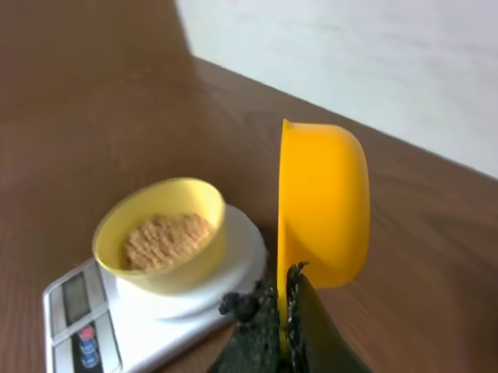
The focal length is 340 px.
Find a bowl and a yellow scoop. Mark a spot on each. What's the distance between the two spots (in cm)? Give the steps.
Bowl: pixel (185, 195), depth ~ 34.9 cm
Yellow scoop: pixel (323, 187), depth ~ 10.3 cm
Offset across the image ~ 10.7 cm
Depth offset = 34.9 - 10.3 = 24.6 cm
Distance = sqrt(offset across the image**2 + depth offset**2) = sqrt(10.7**2 + 24.6**2) = 26.8 cm
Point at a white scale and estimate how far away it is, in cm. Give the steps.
Pixel: (120, 330)
Edges: (45, 344), (266, 258)
Span in pixels = sqrt((266 - 45)**2 + (344 - 258)**2) = 237 px
Actual span ~ 21.6 cm
Distance from the camera = focal length * actual span / span in pixels = 340 * 21.6 / 237 = 31.0 cm
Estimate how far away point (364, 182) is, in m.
0.110
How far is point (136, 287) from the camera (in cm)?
30.7
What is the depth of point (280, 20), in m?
0.584
